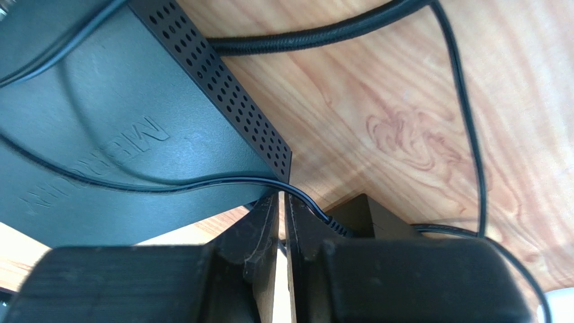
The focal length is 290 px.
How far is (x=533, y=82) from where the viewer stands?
0.12 metres

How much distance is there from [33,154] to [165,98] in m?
0.07

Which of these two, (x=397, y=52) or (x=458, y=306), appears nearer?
(x=458, y=306)

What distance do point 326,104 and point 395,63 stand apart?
0.03 m

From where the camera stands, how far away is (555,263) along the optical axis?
0.19 metres

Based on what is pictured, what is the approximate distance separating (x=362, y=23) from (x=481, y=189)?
0.11m

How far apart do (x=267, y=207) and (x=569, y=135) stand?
0.457ft

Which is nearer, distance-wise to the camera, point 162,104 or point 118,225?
point 162,104

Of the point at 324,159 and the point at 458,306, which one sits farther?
the point at 324,159

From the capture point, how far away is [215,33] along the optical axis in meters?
0.11

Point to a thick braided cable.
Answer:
[316,37]

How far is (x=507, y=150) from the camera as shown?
0.14 metres

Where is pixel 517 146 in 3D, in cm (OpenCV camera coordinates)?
(11.0, -0.7, 13.5)

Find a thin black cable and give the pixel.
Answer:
[202, 182]

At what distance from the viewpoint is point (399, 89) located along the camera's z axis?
12.1cm

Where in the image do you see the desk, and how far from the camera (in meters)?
[404,135], 0.135 meters

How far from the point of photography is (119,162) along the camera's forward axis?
0.12m

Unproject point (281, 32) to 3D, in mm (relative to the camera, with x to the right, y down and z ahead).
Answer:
(-1, -49, 110)

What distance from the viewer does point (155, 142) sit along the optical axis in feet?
0.35

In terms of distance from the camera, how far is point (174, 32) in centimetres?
8.8
